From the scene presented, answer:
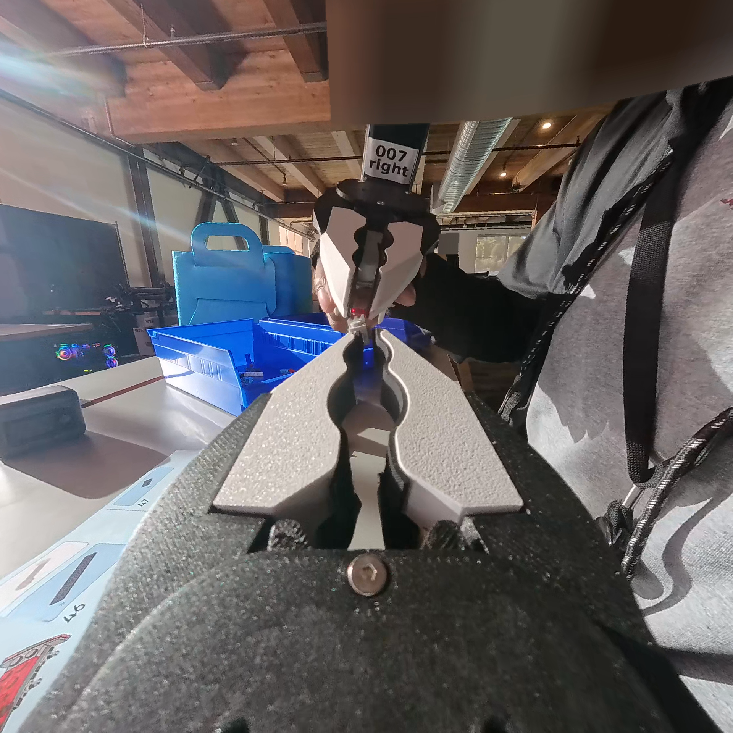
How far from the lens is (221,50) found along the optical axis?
338.2 centimetres

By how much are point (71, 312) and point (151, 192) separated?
8.593 ft

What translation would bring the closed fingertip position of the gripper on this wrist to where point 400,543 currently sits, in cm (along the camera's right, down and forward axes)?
(2.4, 14.6, 7.2)

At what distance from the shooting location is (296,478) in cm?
7.0

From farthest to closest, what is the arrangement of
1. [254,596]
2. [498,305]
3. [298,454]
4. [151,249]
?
[151,249]
[498,305]
[298,454]
[254,596]

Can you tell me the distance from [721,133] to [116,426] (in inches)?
24.34

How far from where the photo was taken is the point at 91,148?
391.6 centimetres

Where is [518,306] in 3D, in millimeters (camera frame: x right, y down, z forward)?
(187, -74, 380)

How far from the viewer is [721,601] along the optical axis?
0.138 m

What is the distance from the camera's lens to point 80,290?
368.7cm

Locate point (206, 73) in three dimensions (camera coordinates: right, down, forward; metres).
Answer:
(-1.722, -3.158, 3.314)

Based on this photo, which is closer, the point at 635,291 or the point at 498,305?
the point at 635,291

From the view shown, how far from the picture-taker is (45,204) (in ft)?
11.372

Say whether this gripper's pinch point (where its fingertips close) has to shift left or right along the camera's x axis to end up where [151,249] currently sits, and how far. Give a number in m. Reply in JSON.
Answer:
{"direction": "left", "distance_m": 3.266}

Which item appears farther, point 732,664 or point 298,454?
point 732,664

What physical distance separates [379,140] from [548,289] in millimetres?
240

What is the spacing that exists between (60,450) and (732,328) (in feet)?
1.860

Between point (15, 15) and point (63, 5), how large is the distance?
1.385ft

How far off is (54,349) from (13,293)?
1104mm

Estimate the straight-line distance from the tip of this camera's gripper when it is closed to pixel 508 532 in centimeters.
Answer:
10.8

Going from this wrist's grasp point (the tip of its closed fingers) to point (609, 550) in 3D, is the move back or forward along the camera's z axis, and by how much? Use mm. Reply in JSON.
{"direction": "back", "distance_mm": 95}

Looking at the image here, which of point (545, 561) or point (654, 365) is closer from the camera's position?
point (545, 561)

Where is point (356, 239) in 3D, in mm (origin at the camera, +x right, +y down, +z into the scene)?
(-7, -84, 204)

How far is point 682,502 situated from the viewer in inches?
6.16

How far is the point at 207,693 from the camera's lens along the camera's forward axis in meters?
0.039

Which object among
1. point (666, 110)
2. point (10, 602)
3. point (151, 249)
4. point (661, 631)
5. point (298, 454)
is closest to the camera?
point (298, 454)

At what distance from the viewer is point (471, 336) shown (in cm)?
38.2
